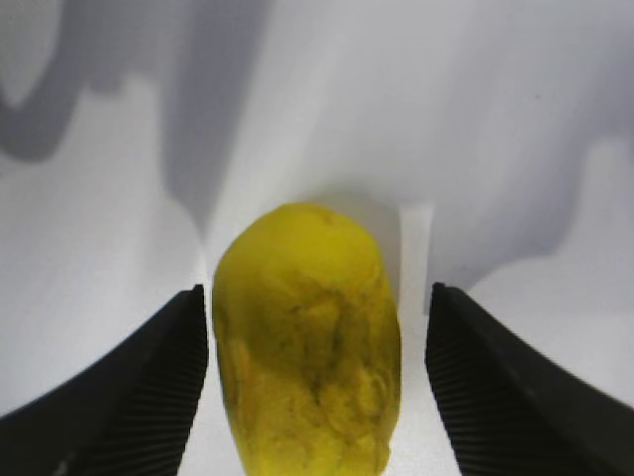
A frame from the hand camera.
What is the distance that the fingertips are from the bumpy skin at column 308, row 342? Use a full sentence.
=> Right now, the bumpy skin at column 308, row 342 is 1.5 cm from the gripper tips.
